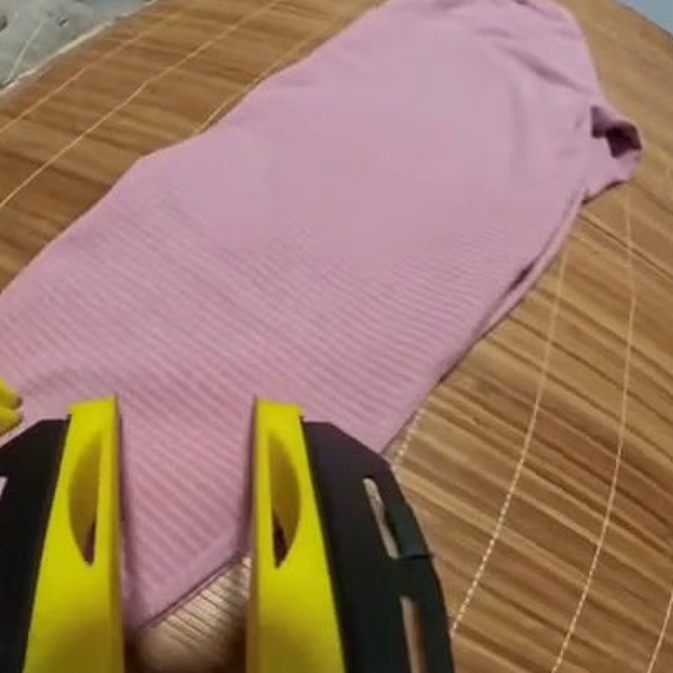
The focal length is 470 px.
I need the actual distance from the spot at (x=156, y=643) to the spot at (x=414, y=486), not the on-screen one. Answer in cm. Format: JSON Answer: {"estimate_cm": 14.9}
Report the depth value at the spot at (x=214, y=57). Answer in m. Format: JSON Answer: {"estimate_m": 0.429}
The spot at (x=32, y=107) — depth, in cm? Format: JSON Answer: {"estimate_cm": 35.0}
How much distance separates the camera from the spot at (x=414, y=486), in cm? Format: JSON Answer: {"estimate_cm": 23.5}
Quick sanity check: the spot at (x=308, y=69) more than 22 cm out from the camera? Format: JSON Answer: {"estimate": true}
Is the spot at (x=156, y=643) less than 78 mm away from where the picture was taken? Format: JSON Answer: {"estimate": false}
